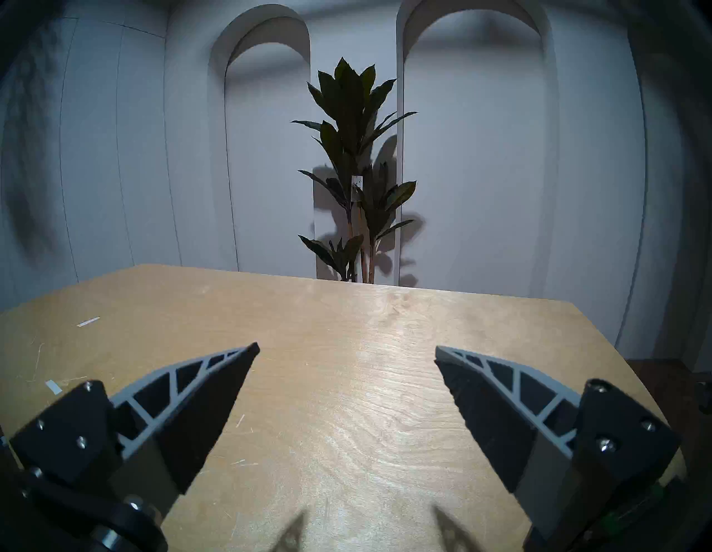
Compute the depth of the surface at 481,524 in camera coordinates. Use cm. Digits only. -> 14.0
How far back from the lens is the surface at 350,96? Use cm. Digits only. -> 110.2
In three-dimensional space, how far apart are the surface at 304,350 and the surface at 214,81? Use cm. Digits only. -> 216.7
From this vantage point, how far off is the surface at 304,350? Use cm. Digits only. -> 34.9
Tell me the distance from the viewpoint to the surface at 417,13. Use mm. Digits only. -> 1299
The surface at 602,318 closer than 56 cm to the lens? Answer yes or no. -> no
